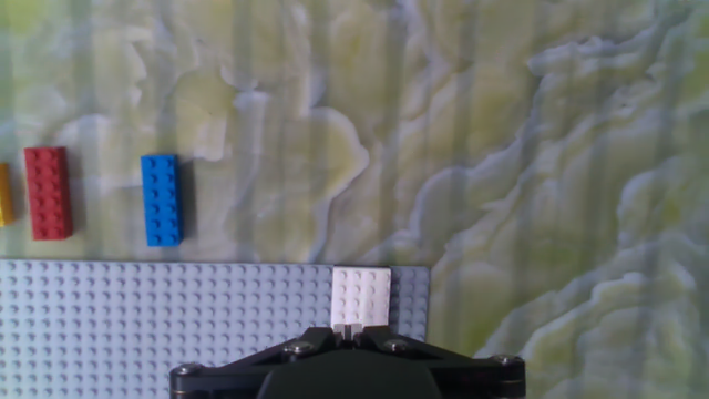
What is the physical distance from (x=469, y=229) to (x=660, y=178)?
116mm

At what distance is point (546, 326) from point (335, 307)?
0.129 metres

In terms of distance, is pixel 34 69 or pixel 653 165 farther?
pixel 653 165

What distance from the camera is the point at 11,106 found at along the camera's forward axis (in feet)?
0.835

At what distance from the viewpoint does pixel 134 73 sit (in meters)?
0.257

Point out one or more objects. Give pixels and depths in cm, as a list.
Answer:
- white brick (361, 296): 27.9 cm
- blue brick (162, 200): 25.9 cm

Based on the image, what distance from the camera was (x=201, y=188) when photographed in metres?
0.270

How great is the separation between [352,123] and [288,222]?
65 millimetres

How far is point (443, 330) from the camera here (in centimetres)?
29.5

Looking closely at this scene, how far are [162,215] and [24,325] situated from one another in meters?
0.097

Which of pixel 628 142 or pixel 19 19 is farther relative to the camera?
pixel 628 142

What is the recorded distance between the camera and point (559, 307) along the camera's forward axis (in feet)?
0.983

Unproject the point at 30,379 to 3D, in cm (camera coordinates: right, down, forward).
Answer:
(-17.9, 10.1, 27.4)

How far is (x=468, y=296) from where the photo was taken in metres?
0.293

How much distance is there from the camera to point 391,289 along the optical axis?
286mm

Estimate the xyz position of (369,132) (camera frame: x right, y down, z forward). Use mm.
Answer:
(6, -34, 273)

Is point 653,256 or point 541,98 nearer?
point 541,98

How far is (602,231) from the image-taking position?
0.294 metres
